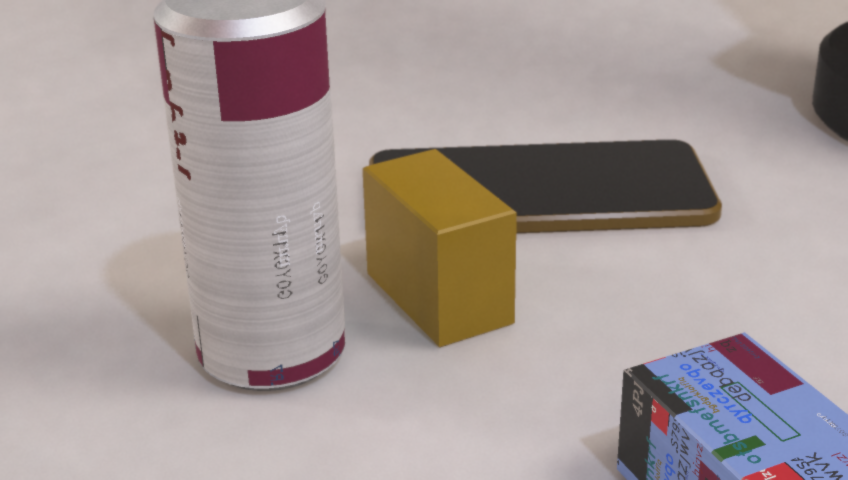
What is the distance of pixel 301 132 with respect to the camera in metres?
0.407

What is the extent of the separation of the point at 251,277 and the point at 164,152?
21.2 cm

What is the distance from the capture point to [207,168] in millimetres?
407

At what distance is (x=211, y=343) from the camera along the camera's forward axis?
1.458ft

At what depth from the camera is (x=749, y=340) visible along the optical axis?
15.85 inches

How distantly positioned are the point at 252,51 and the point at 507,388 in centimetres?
14.7

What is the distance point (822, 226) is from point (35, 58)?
43.2 cm

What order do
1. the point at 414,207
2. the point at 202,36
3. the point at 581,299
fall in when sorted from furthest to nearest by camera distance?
the point at 581,299 > the point at 414,207 > the point at 202,36

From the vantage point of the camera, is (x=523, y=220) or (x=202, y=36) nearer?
(x=202, y=36)

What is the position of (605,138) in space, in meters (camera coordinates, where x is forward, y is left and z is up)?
(0.622, -0.086, 0.048)

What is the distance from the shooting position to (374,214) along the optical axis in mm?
494

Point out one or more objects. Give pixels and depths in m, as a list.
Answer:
- block (440,246): 0.451 m

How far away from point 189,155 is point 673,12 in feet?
1.428

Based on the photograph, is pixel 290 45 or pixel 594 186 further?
pixel 594 186

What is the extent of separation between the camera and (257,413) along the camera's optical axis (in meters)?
0.440

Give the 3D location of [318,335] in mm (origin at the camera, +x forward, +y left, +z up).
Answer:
(445, 36, -32)

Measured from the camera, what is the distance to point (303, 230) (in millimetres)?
422

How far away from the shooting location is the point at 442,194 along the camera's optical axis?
47.1 centimetres
